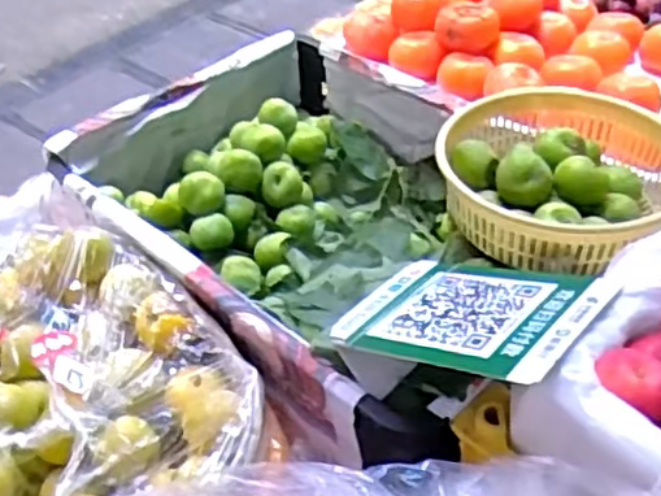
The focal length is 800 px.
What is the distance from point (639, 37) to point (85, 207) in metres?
0.658

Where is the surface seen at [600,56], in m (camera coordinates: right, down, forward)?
(0.302, -0.214, 0.911)

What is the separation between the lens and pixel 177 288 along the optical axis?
670mm

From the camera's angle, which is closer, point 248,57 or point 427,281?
point 427,281

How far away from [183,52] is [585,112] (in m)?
1.444

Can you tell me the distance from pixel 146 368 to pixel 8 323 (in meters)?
0.126

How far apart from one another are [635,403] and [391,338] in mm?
154

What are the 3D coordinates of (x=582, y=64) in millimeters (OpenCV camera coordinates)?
(271, -198, 877)

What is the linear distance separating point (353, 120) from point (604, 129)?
31.2 cm

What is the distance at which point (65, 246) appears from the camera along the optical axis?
675 mm

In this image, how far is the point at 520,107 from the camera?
2.406 feet

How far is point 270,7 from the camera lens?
2133mm

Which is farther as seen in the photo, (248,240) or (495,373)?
(248,240)

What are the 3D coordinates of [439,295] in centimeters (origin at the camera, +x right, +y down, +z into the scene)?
(7.7, 3.4, 57.1)

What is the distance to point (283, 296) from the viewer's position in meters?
0.650

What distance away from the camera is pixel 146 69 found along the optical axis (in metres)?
1.926

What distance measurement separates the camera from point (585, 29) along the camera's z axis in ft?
3.152

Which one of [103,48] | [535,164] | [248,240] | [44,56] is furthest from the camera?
[44,56]

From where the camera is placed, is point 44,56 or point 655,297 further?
point 44,56

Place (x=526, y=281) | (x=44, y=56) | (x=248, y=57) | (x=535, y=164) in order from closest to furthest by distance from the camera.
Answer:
1. (x=526, y=281)
2. (x=535, y=164)
3. (x=248, y=57)
4. (x=44, y=56)

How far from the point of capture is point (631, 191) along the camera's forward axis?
0.679m

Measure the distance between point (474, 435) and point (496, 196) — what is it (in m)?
0.208

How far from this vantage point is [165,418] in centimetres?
59.2
